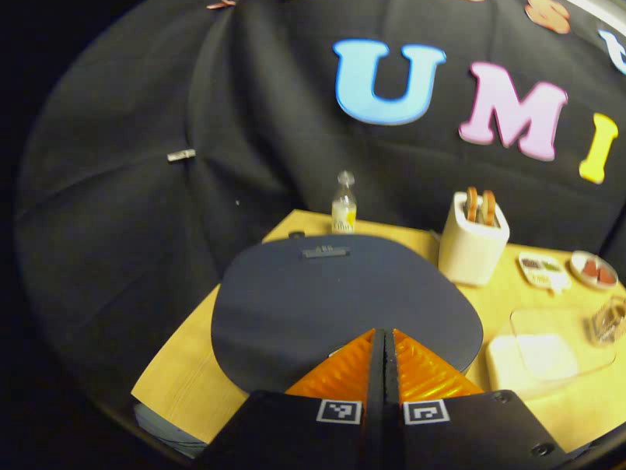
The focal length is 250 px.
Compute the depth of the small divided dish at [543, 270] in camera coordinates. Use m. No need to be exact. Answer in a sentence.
From the viewpoint of this photo, the small divided dish at [543, 270] is 0.45 m away.
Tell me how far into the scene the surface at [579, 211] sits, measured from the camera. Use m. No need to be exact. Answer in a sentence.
The distance from the camera to the surface at [579, 211] is 0.50 m.
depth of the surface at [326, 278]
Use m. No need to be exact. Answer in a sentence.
The camera is separated from the surface at [326, 278] by 0.23 m.
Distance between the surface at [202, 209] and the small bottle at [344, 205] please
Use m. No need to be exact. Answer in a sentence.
distance from the surface at [202, 209] to the small bottle at [344, 205] is roughly 0.60 m
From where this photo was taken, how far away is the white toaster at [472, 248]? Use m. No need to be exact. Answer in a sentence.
The depth at the white toaster at [472, 248] is 0.41 m.
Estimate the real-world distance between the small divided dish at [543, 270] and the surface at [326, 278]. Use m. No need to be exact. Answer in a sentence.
Measured in 3D, the distance from the small divided dish at [543, 270] to the surface at [326, 278] is 0.63 m.
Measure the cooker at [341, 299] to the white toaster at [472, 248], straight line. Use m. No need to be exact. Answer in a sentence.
The distance from the cooker at [341, 299] to the white toaster at [472, 248] is 0.36 m.
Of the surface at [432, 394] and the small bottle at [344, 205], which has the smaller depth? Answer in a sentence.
In the depth comparison of the surface at [432, 394] and the small bottle at [344, 205], the closer one is the surface at [432, 394].
